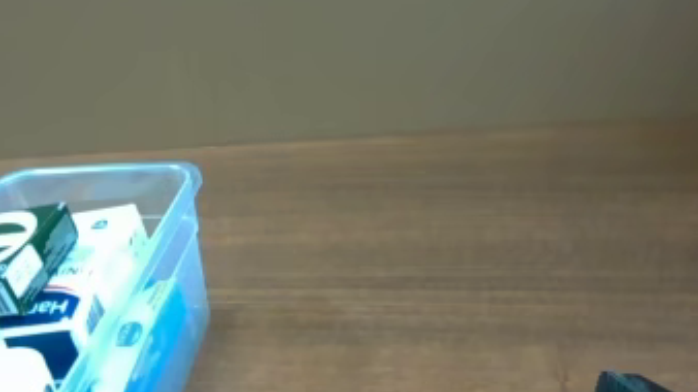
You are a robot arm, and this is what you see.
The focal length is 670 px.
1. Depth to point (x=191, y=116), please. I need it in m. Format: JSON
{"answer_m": 0.643}
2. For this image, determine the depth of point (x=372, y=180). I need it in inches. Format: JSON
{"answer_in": 22.0}
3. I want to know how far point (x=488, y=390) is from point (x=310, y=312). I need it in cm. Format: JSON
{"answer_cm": 11.6}
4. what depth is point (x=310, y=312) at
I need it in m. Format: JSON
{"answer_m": 0.414}
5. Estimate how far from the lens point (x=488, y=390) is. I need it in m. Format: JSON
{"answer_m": 0.350}
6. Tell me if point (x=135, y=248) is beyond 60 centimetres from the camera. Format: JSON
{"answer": false}
